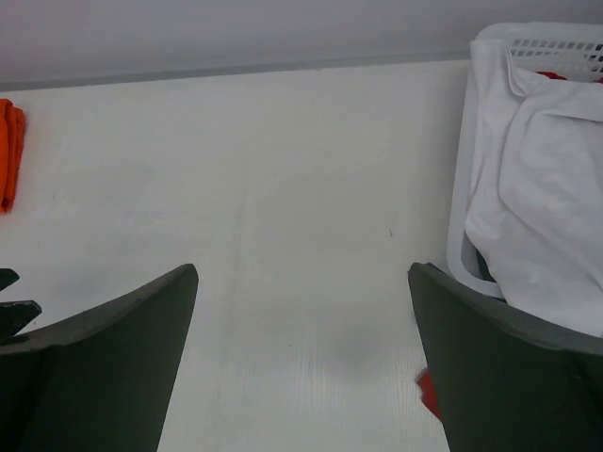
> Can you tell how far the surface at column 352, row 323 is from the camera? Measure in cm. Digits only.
46.7
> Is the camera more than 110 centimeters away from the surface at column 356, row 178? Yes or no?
No
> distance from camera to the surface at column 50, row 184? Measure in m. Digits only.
0.611
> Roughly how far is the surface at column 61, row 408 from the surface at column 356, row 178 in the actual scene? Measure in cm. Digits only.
49.3
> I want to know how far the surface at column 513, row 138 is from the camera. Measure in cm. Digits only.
45.1
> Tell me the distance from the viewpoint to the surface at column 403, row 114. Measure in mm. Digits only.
555
